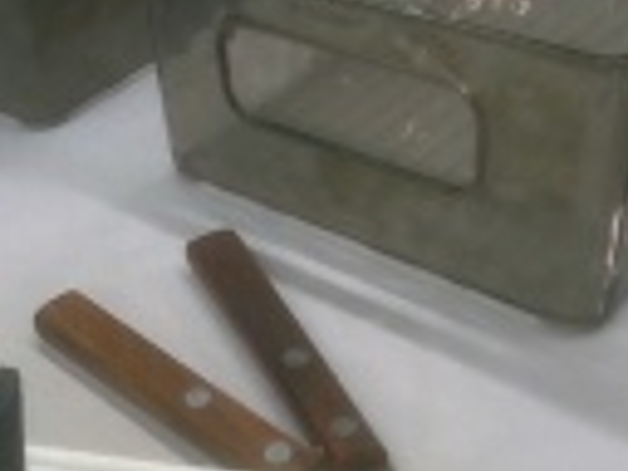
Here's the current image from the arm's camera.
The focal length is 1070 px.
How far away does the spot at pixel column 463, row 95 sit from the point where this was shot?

Around 25.9 cm.

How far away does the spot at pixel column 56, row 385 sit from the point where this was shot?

Around 27.3 cm.

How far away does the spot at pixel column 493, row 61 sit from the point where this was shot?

Around 24.8 cm.

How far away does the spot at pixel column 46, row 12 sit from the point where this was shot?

Around 36.3 cm.

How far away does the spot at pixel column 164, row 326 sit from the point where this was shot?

Around 29.0 cm.

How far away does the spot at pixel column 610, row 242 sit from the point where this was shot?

Around 26.2 cm.

